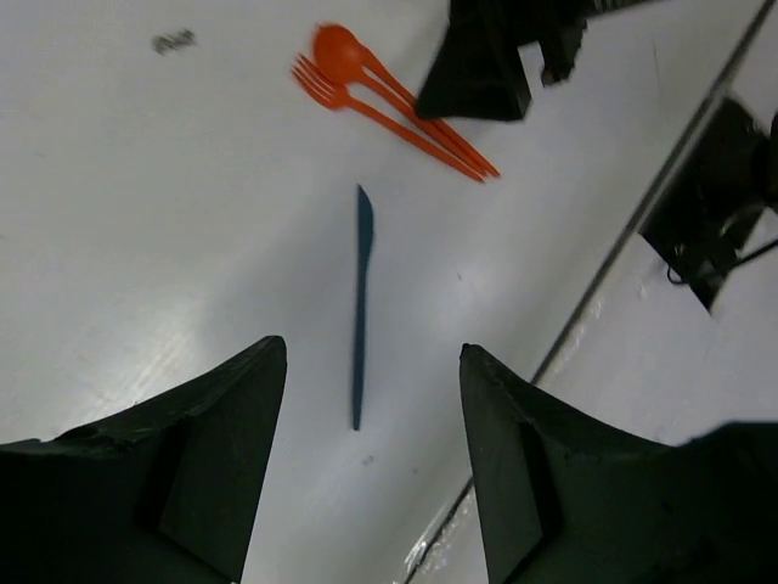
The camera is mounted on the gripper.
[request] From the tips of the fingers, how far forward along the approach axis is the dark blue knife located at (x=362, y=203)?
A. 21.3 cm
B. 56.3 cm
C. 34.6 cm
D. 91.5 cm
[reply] A. 21.3 cm
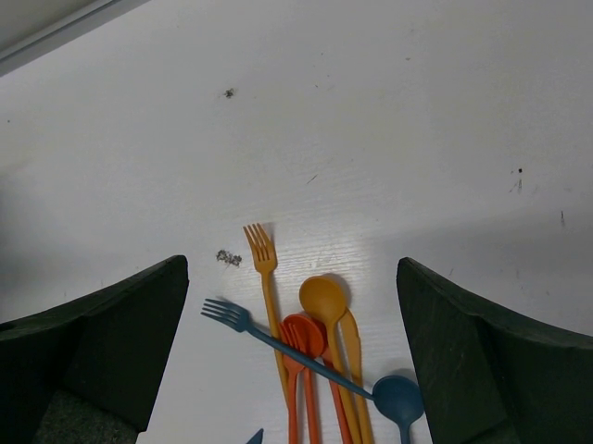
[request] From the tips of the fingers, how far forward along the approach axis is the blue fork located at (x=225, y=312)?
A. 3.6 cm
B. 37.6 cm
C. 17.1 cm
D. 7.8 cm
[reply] D. 7.8 cm
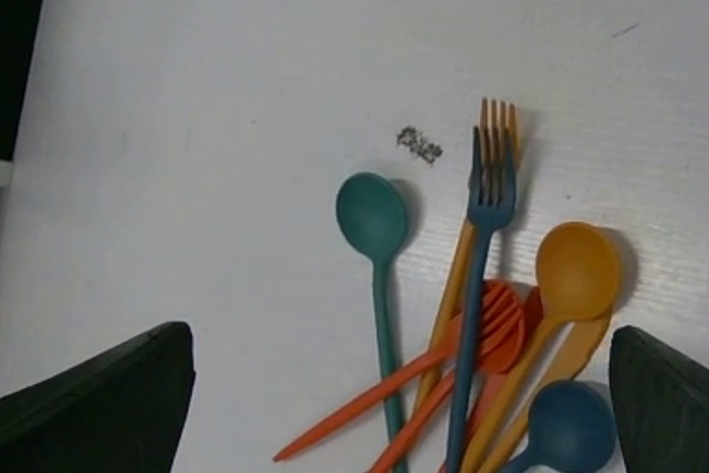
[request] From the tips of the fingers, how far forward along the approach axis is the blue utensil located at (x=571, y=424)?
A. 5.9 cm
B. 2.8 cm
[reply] A. 5.9 cm
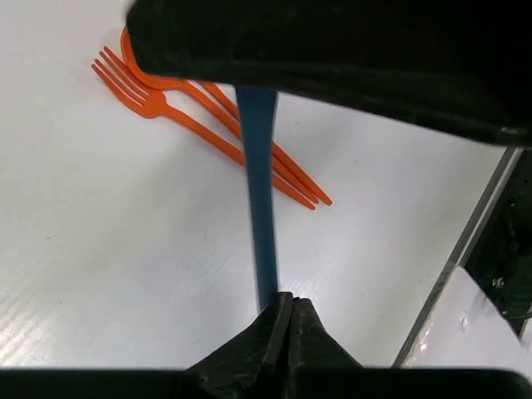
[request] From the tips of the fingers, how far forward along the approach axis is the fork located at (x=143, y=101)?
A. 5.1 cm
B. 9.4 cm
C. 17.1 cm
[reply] C. 17.1 cm
